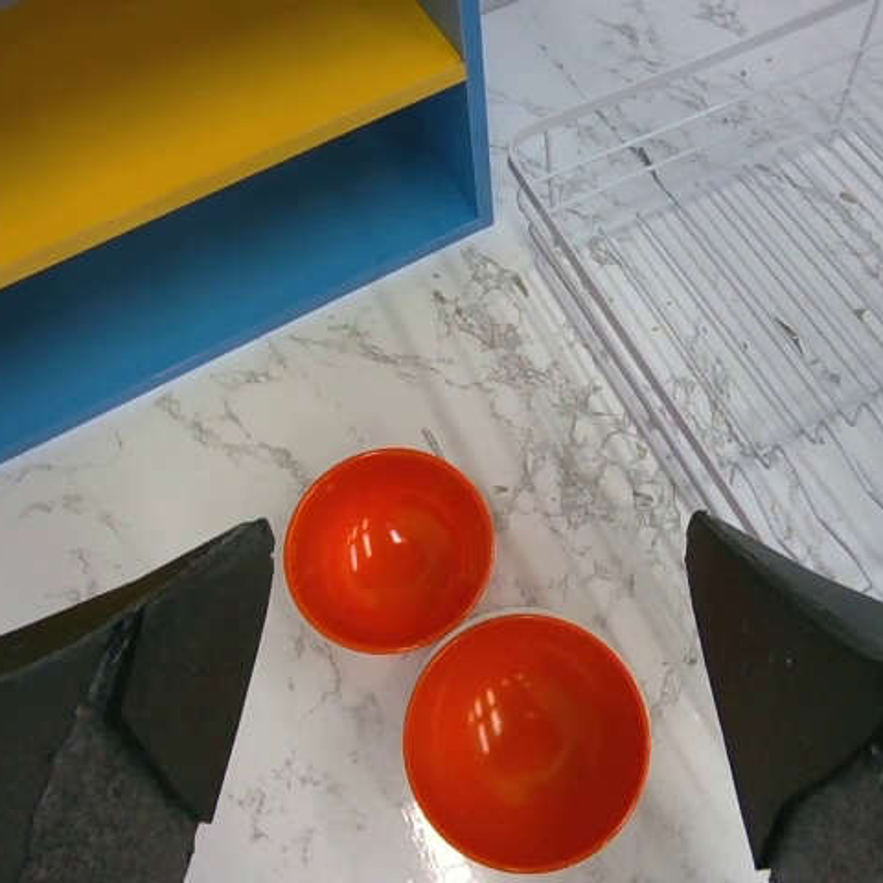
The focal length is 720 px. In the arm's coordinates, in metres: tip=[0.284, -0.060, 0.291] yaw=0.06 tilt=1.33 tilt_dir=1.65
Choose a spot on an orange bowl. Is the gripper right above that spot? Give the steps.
Orange bowl: at (525, 722)
Going straight down, the gripper lands at: (521, 685)
Error right in the picture ≈ 0.001 m
Error up in the picture ≈ -0.017 m
Picture right, in the arm's axes = (cos(yaw), sin(yaw)) = (cos(0.06), sin(0.06)) = (0.998, 0.060)
Picture up, in the arm's axes = (-sin(yaw), cos(yaw)) = (-0.060, 0.998)
Move = error right · picture right + error up · picture up = 0.001 · (0.998, 0.060) + (-0.017) · (-0.060, 0.998) = (0.002, -0.017) m
Goal = tip + move = (0.284, -0.060) + (0.002, -0.017) = (0.286, -0.077) m
Distance to move = √(0.002² + (-0.017)²) = 0.017 m
Lined up (within 0.02 m)? 0.017 < 0.02, so yes
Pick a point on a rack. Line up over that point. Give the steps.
Rack: at (802, 256)
Going straight down, the gripper lands at: (521, 685)
Error right in the picture ≈ 0.205 m
Error up in the picture ≈ 0.290 m
Picture right, in the arm's axes = (cos(yaw), sin(yaw)) = (cos(0.06), sin(0.06)) = (0.998, 0.060)
Picture up, in the arm's axes = (-sin(yaw), cos(yaw)) = (-0.060, 0.998)
Move = error right · picture right + error up · picture up = 0.205 · (0.998, 0.060) + 0.290 · (-0.060, 0.998) = (0.187, 0.302) m
Goal = tip + move = (0.284, -0.060) + (0.187, 0.302) = (0.471, 0.242) m
Distance to move = √(0.187² + 0.302²) = 0.355 m
Lined up to begin with (within 0.02 m)? 0.355 ≥ 0.02, so no
